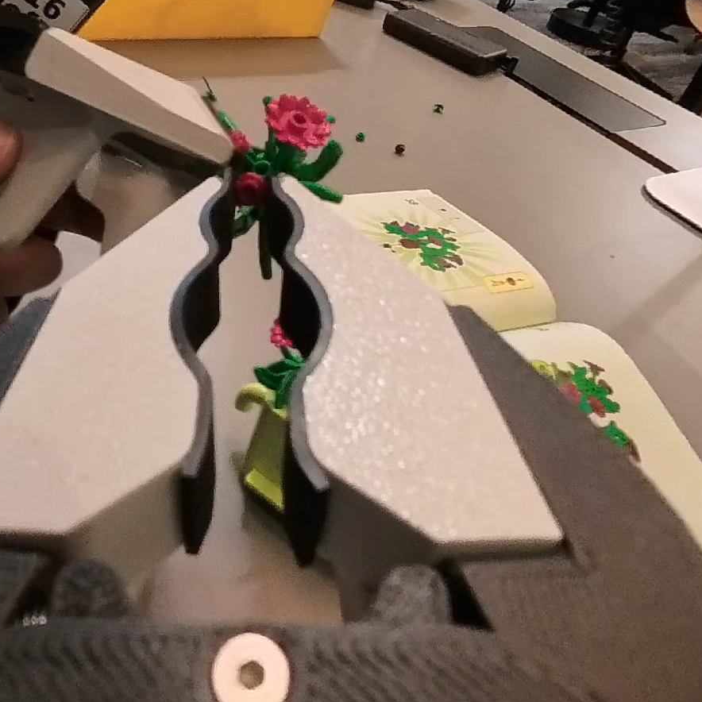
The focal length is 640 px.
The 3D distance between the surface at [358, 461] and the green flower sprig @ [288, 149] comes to 8.3 centimetres.
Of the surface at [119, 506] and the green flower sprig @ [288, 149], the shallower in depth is the surface at [119, 506].
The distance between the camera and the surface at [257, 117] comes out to 47.8 centimetres.
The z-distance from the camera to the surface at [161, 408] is 7.7 centimetres.
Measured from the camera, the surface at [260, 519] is 25.8 centimetres away.
